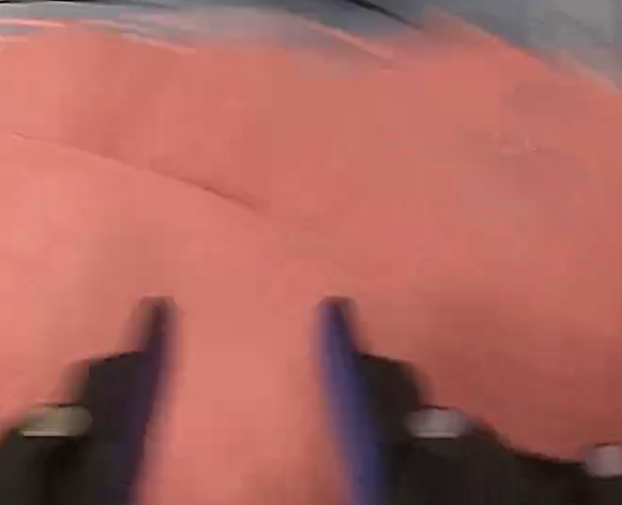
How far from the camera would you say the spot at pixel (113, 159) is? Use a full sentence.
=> The spot at pixel (113, 159) lies at roughly 8.4 inches from the camera.
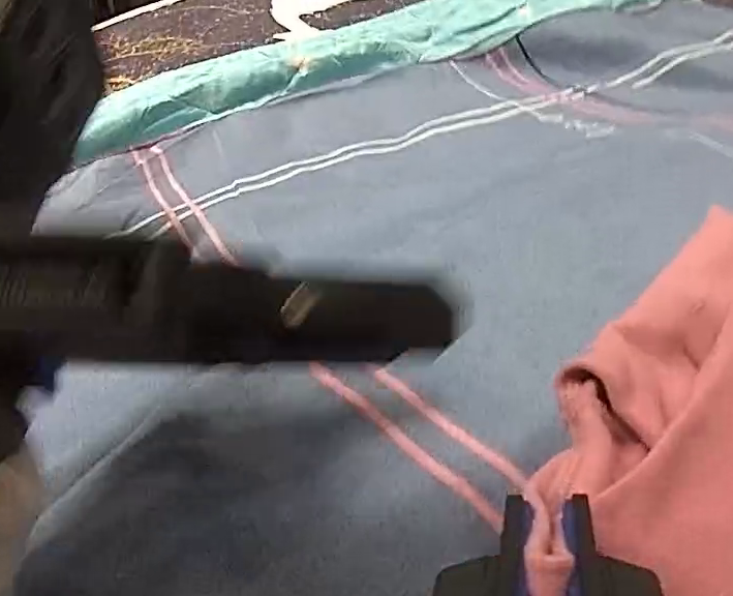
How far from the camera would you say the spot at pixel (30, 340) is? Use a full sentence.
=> The spot at pixel (30, 340) lies at roughly 3.7 inches from the camera.
